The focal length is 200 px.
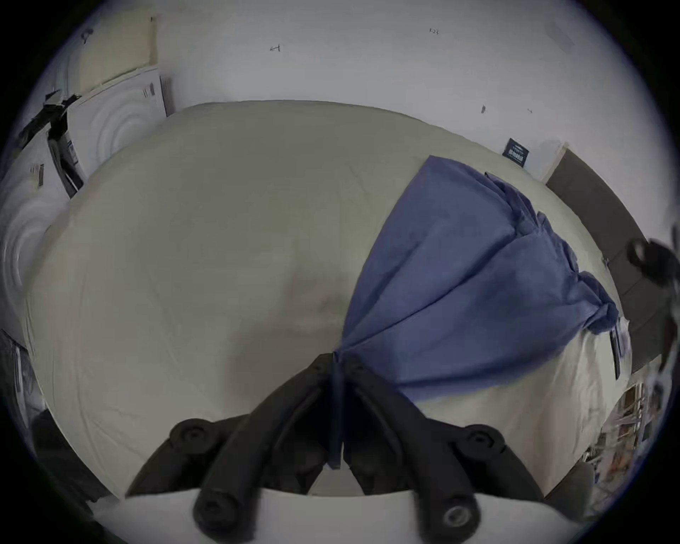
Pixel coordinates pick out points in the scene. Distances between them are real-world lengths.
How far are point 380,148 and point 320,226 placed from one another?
26.5 cm

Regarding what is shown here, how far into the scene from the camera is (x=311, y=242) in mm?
183

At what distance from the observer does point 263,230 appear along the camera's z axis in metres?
0.184

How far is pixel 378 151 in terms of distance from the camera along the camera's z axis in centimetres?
33.3

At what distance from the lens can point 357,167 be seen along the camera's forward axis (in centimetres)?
27.6

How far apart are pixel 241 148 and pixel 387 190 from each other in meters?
0.268

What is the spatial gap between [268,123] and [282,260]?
436mm

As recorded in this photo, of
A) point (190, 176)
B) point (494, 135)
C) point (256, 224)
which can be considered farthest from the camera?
point (494, 135)

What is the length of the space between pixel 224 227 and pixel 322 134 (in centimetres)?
30.9

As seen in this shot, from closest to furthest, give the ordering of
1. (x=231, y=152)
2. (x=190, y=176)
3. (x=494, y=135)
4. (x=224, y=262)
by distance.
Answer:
(x=224, y=262)
(x=190, y=176)
(x=231, y=152)
(x=494, y=135)

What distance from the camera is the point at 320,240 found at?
18.6cm

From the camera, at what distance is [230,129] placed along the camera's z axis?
355 mm

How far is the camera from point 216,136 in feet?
1.071

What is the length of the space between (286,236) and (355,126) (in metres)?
0.424

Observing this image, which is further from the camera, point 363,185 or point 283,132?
point 283,132

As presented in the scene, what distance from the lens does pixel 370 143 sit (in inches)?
13.92

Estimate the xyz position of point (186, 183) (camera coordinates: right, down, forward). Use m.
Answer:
(-0.225, -0.131, 0.219)

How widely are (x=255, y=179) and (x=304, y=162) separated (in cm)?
7.9

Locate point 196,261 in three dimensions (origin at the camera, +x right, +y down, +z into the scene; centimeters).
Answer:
(-13.4, -1.1, 15.6)

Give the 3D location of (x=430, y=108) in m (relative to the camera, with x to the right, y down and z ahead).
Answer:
(0.407, -0.741, 0.646)

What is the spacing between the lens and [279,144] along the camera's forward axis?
0.994 feet

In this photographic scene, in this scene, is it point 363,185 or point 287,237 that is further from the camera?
point 363,185

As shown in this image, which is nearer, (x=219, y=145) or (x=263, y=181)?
(x=263, y=181)
